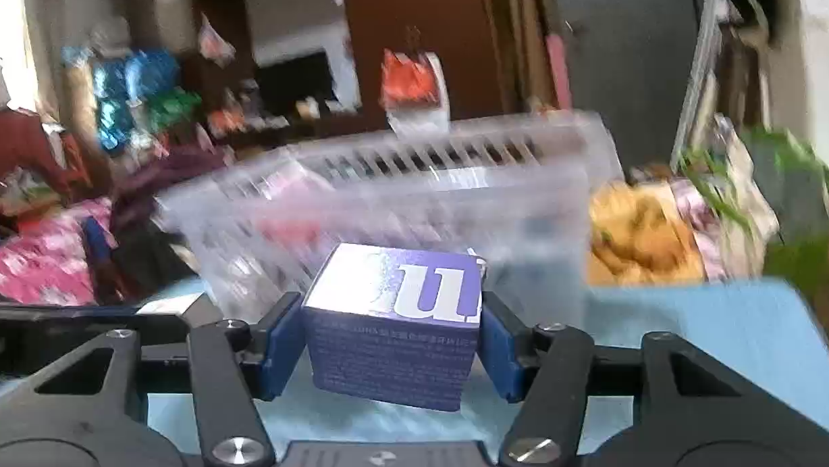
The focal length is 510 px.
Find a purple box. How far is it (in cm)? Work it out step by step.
Pixel: (389, 317)
Endpoints: (305, 318), (478, 334)
Size in the image = sqrt((478 - 305)^2 + (334 - 318)^2) = 174 px
Actual size ≈ 4.3 cm
Depth = focal length * actual size / size in the image = 510 * 4.3 / 174 = 12.6 cm
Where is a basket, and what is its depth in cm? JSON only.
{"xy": [502, 188], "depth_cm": 21.3}
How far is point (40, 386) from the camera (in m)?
0.062
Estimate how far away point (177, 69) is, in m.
3.253
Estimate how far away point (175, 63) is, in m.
3.220
